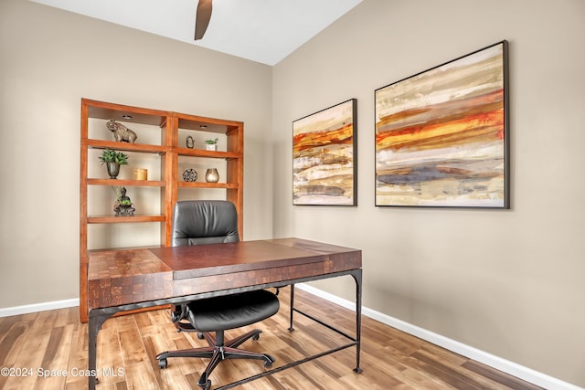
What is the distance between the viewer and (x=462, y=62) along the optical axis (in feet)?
7.06

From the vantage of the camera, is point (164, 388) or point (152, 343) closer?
point (164, 388)

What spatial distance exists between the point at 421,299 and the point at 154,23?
3744 mm

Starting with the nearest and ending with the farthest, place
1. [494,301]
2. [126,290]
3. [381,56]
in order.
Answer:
[126,290] < [494,301] < [381,56]

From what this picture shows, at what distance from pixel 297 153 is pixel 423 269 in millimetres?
2026

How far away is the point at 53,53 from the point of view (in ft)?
10.2

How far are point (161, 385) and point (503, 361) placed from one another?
2.04 meters

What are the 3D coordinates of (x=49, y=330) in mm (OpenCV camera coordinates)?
(-1970, 1098, 2582)

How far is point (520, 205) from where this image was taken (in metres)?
1.89

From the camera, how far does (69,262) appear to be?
10.4 feet

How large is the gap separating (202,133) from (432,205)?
9.23 feet

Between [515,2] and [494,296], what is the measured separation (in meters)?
1.81

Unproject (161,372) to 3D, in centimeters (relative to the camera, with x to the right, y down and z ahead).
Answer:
(-80, 108, 193)

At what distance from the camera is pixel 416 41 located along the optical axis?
2516 millimetres

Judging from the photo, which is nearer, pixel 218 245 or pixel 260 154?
pixel 218 245

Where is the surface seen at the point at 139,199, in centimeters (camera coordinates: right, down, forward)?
(-170, 5, 353)

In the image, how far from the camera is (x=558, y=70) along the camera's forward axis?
5.72ft

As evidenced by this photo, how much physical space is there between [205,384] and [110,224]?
2318 mm

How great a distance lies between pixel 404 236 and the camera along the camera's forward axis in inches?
103

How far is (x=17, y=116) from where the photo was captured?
117 inches

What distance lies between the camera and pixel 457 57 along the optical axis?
2.21 m

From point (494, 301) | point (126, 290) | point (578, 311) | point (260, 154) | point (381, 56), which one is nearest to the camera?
point (126, 290)
